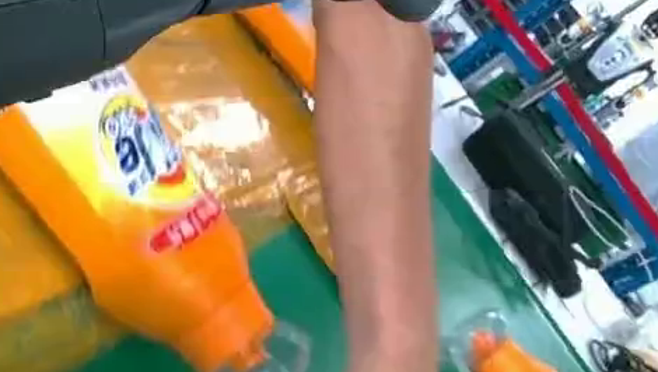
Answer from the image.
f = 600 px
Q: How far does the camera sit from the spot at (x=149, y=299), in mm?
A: Estimated at 275 mm.
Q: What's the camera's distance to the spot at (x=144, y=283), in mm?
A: About 273 mm.
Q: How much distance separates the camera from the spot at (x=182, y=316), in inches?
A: I'd say 11.0 in.
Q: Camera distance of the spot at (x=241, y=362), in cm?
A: Looks like 28.8 cm.
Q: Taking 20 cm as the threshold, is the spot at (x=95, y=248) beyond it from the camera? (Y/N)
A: Y
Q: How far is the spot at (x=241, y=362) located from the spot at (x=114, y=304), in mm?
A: Estimated: 66 mm.
